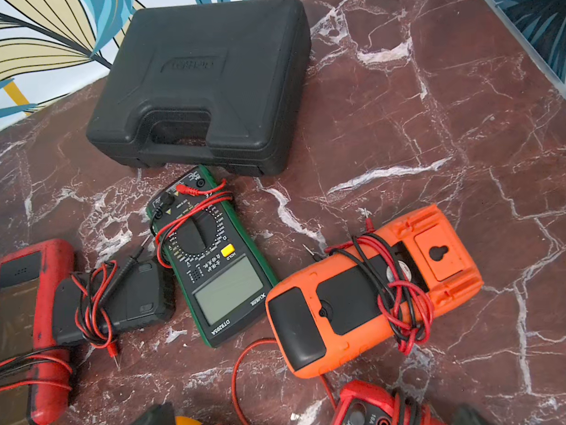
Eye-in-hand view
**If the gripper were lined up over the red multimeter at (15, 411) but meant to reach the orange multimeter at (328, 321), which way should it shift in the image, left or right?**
right

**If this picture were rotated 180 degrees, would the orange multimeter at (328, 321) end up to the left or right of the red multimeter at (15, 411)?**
left

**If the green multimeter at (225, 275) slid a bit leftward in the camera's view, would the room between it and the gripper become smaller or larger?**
larger

